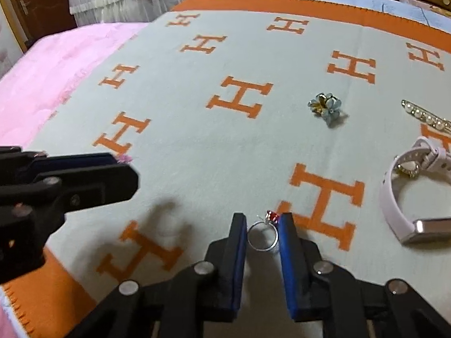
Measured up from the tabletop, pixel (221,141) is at zero centimetres.
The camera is thirteen centimetres above the tabletop.
